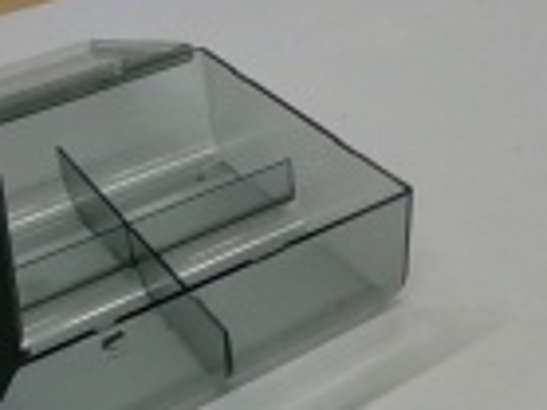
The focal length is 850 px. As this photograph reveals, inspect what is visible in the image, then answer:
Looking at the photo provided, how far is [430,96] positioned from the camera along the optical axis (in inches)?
14.66

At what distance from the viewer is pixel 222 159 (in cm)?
33.1

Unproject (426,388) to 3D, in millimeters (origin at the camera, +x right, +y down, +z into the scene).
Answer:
(42, 50, 232)

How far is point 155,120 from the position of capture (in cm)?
32.3

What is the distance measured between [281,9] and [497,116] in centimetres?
15.8

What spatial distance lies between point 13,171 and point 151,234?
57mm

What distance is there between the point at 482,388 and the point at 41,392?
4.56 inches

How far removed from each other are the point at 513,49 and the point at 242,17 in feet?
0.471

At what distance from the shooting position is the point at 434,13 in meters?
0.444

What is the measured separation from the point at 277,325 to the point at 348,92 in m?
0.172

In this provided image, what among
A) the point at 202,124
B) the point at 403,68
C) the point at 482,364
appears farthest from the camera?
the point at 403,68

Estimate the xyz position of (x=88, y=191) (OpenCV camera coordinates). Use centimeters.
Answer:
(-6.2, -0.4, 28.8)

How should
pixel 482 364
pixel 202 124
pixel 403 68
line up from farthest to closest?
pixel 403 68, pixel 202 124, pixel 482 364

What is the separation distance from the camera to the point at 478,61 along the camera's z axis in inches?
15.66

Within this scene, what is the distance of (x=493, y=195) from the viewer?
1.006ft

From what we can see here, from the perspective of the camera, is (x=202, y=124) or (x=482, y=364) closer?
(x=482, y=364)

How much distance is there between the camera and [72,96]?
0.997 feet

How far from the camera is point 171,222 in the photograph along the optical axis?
28.5cm

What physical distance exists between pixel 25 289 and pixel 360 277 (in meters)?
0.111

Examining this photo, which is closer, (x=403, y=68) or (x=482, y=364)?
(x=482, y=364)

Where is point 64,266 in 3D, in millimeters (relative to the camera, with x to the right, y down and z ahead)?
(-69, 20, 285)

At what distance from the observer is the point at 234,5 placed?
0.472m
